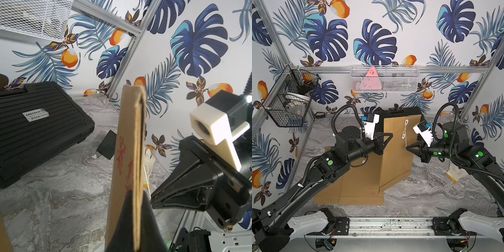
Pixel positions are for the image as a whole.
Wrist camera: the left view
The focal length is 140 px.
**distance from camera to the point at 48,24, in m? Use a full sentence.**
The distance from the camera to the point at 48,24 is 0.362 m.

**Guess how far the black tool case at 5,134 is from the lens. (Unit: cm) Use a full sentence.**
The black tool case at 5,134 lies at roughly 40.0 cm from the camera.

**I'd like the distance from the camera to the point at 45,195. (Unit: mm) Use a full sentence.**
The point at 45,195 is at a depth of 425 mm.

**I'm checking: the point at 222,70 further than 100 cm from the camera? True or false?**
false

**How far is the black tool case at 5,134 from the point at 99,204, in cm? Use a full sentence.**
Measured in 3D, the distance from the black tool case at 5,134 to the point at 99,204 is 32.6 cm.

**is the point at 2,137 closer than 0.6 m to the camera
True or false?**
true

